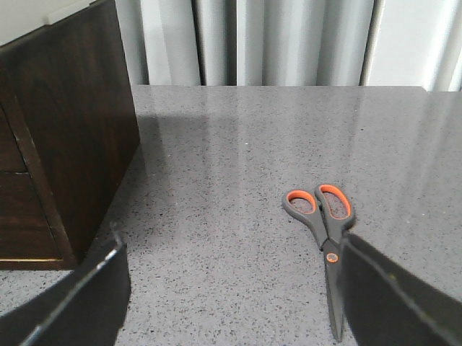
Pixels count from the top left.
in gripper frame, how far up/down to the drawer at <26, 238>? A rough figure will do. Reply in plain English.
You'd move 10 cm down.
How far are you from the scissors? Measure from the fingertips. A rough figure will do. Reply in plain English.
28 cm away.
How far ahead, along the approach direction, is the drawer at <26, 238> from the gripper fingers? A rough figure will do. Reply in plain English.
Looks like 18 cm.
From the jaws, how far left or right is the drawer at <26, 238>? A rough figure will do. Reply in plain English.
Estimate: 18 cm to the left.
